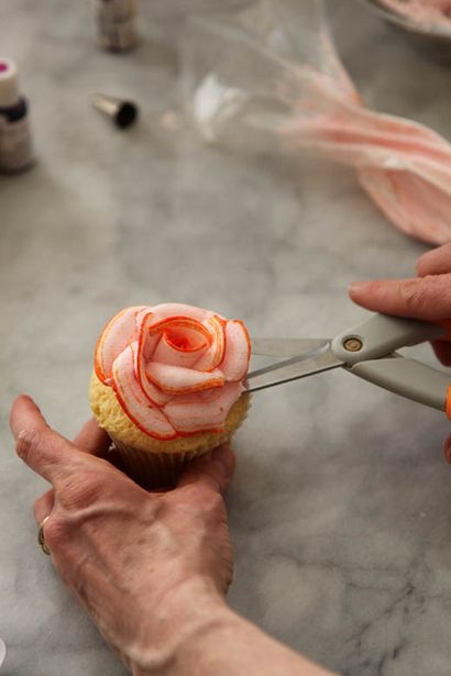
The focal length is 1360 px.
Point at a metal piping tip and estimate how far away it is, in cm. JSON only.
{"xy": [117, 109], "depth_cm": 79.6}
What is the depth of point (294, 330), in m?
0.70
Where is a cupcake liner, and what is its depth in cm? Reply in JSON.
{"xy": [154, 465], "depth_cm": 59.1}
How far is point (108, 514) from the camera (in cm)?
55.1
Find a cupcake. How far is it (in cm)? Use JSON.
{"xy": [168, 387], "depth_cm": 55.6}
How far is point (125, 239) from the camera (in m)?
0.74
